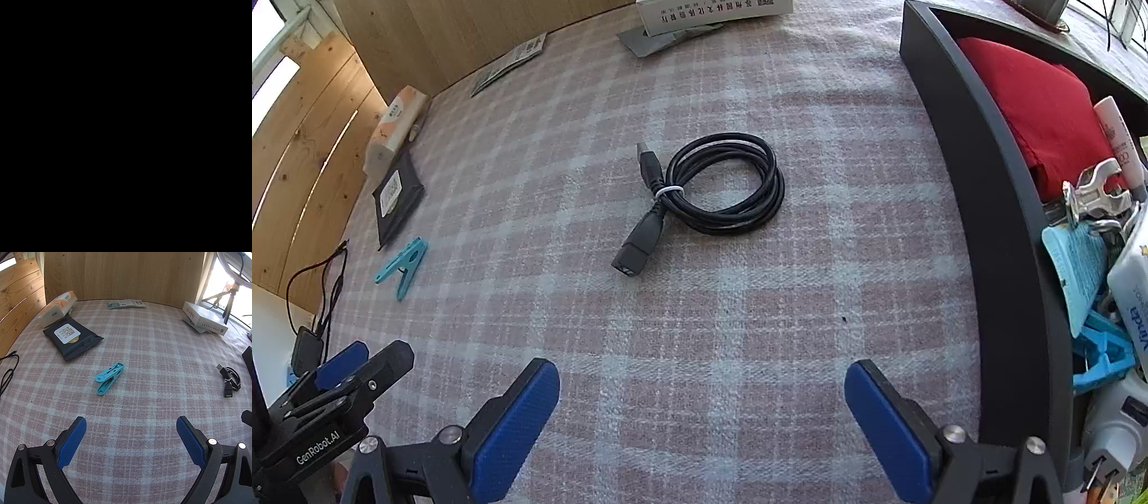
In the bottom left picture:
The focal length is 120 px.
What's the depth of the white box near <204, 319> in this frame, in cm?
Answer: The white box near <204, 319> has a depth from the camera of 22.5 cm.
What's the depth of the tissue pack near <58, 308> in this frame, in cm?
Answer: The tissue pack near <58, 308> has a depth from the camera of 20.0 cm.
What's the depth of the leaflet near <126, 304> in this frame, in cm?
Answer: The leaflet near <126, 304> has a depth from the camera of 28.0 cm.
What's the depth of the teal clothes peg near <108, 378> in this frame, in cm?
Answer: The teal clothes peg near <108, 378> has a depth from the camera of 15.4 cm.
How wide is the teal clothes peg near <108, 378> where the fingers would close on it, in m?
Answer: The teal clothes peg near <108, 378> has a width of 0.023 m.
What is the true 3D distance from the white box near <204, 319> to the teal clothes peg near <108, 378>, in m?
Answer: The distance of the white box near <204, 319> from the teal clothes peg near <108, 378> is about 0.269 m.
